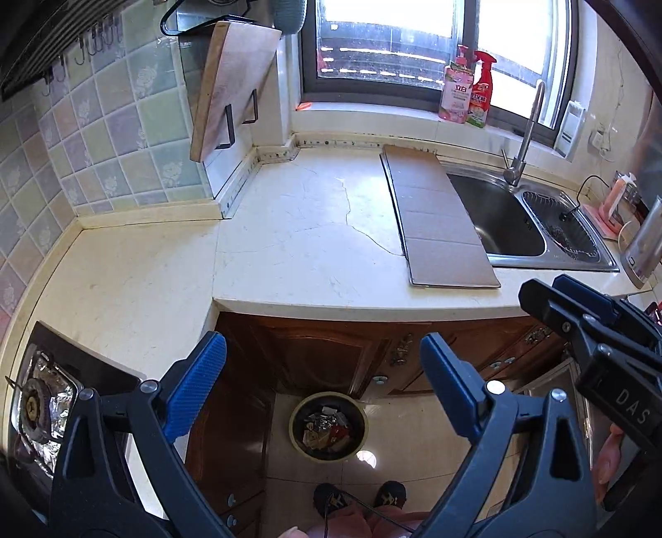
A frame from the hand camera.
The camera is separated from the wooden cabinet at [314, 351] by 50 centimeters.
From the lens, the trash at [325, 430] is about 76 centimeters away.
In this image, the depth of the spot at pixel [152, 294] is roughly 36 centimeters.
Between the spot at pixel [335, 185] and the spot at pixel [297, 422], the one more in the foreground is the spot at pixel [335, 185].
